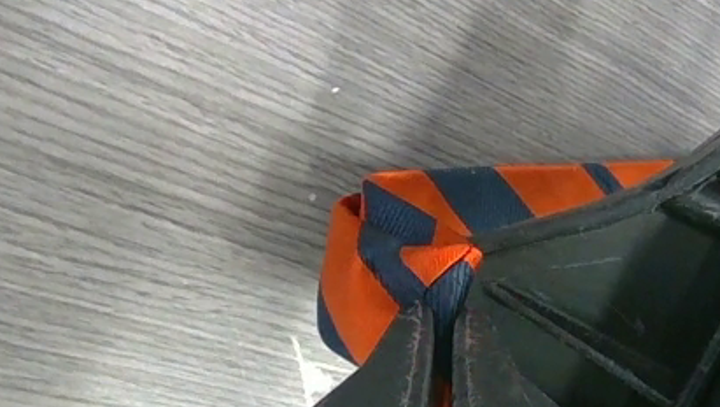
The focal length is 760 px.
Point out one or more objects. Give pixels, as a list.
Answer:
- tie (480, 195)

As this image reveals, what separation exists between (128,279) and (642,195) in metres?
0.128

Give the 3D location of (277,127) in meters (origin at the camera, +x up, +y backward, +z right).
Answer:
(0.020, -0.207, -0.021)

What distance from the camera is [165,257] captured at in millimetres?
202

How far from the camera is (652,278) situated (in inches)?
5.89

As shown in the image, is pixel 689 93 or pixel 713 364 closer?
pixel 713 364

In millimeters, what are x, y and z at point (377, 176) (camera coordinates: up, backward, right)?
(7, -199, 5)

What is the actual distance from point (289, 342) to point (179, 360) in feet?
0.098

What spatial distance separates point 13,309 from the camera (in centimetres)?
19.1

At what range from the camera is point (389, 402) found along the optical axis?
0.094 metres

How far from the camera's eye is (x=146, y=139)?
19.6cm

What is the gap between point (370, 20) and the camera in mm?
211

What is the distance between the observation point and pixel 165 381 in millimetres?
206

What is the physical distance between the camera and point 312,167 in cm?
21.1

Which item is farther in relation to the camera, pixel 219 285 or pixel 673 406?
pixel 219 285

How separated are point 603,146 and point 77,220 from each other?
159mm

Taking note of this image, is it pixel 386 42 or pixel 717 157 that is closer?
pixel 717 157

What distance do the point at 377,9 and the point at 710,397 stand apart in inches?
5.23
